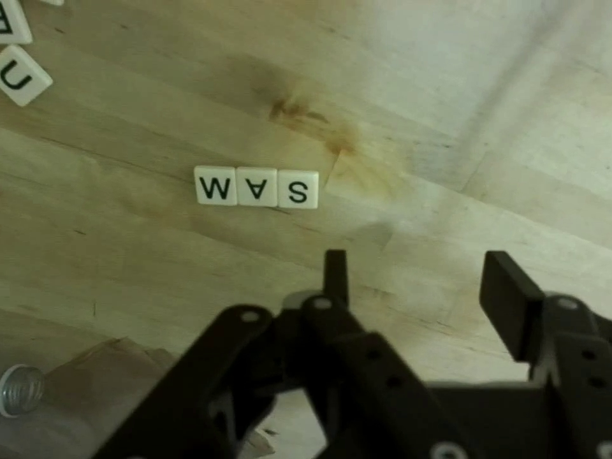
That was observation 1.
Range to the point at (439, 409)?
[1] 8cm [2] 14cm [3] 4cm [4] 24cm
1
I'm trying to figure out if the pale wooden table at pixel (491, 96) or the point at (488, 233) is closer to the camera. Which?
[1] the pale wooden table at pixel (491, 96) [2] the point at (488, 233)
1
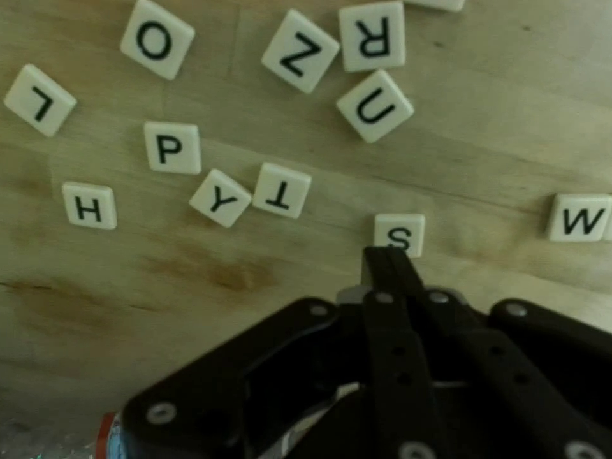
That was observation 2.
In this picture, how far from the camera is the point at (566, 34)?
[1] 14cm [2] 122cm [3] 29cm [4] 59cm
1
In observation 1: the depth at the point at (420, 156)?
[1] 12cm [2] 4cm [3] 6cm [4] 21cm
4
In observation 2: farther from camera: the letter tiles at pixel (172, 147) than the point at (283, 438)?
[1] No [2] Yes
2
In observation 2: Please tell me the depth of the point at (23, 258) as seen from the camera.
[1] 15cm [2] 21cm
2
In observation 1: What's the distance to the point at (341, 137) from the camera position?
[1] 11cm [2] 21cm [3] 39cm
2
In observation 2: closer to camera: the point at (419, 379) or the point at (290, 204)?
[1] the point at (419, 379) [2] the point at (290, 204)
1
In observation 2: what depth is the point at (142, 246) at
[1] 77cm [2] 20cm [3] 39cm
2
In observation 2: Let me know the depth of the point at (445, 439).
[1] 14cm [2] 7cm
2
